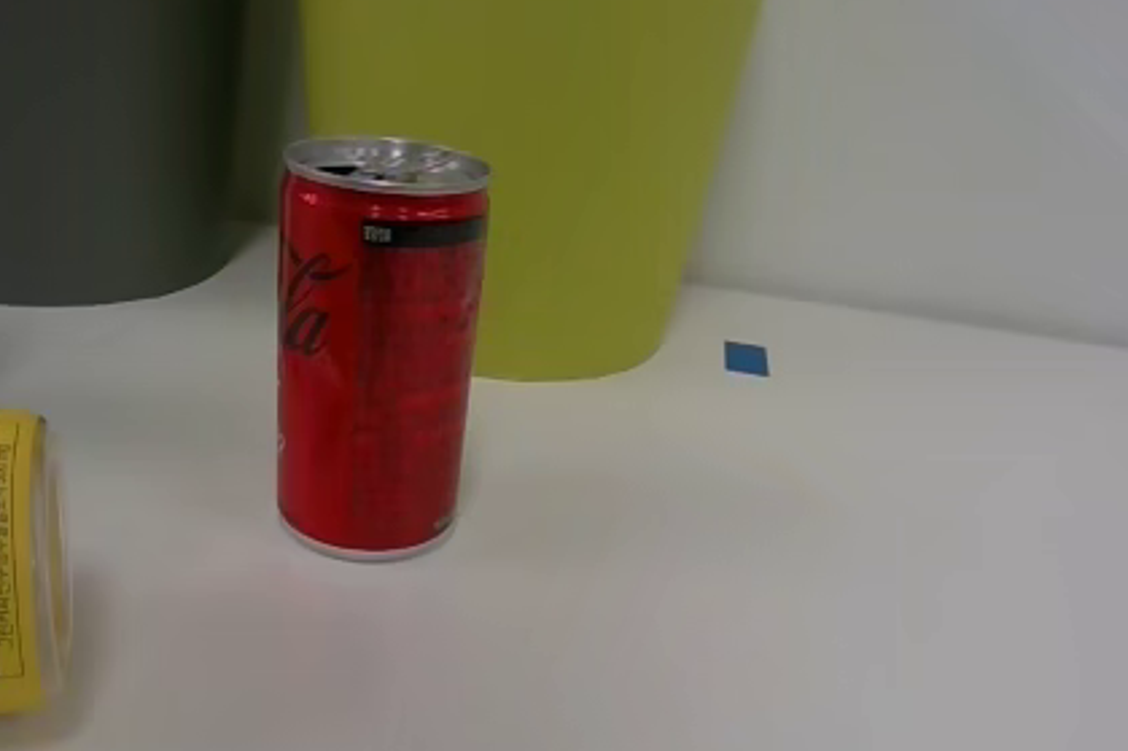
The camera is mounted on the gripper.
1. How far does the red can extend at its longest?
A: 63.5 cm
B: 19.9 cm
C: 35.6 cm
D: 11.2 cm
D: 11.2 cm
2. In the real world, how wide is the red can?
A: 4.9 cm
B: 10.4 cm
A: 4.9 cm
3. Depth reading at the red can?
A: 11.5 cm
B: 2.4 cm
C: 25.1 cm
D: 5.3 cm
C: 25.1 cm
